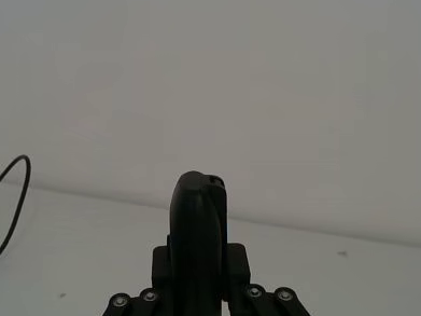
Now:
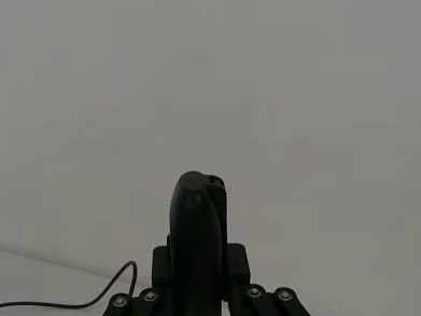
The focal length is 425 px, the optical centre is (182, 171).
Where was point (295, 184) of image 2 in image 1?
[186, 71]
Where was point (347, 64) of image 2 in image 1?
out of view
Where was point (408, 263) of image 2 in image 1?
[286, 145]
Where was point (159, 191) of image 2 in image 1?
[48, 83]
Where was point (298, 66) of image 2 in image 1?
out of view
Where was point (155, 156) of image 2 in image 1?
[42, 44]
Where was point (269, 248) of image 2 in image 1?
[161, 138]
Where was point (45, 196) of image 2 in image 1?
out of view
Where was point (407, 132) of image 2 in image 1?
[289, 15]
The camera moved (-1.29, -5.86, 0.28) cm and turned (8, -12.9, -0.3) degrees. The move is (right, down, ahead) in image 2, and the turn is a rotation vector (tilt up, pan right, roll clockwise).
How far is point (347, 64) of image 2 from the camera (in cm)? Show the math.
Match in image 1: out of view, so can't triangulate
Depth by eye ≈ 39.9 cm
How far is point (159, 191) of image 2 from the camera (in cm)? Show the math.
Match in image 1: (48, 83)
Lens distortion: small
Corrected for the turn = (48, 83) rotated by (-8, 12.9, 0.3) degrees = (150, 146)
Shift in y = 146 - 191 = -45 px
Pixels from centre = 146 - 171 = -25 px
Depth = (focal length * move down - pixels from centre * move ahead) / shift = (425 * (-5.86) - (-25) * 0.28) / (-45) = (-2490.5 - (-7)) / (-45) = -2483.5 / (-45) = 55.2 cm
